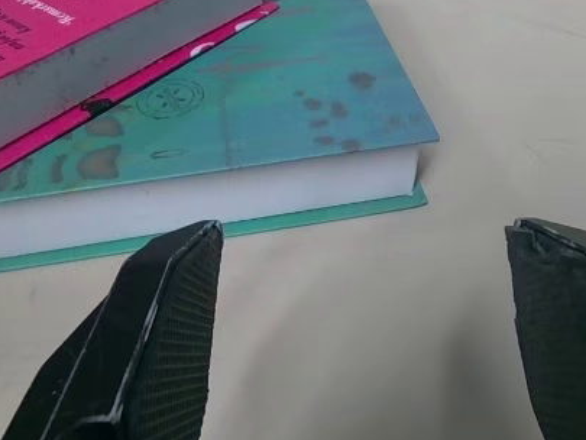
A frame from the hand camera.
depth gap pixel (x=174, y=25) vs pixel (x=304, y=339): 5.1 cm
pixel (x=346, y=348) z distance from camera: 16.6 cm
farther of pixel (x=284, y=423) and pixel (x=71, y=298): pixel (x=71, y=298)
